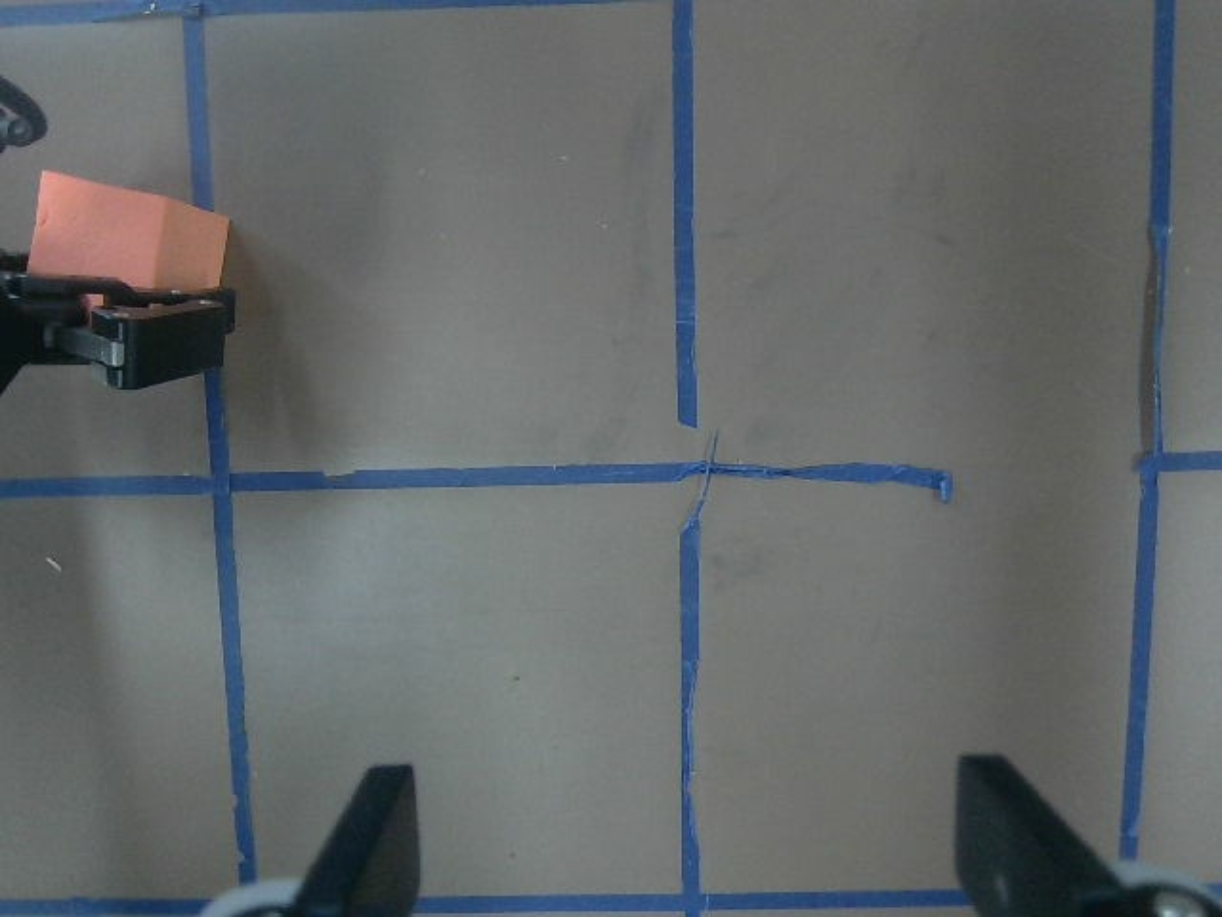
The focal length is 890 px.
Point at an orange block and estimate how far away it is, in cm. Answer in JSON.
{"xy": [96, 230], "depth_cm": 38.6}
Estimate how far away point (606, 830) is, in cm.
47.8
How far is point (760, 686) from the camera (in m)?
0.467
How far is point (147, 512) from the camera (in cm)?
46.1
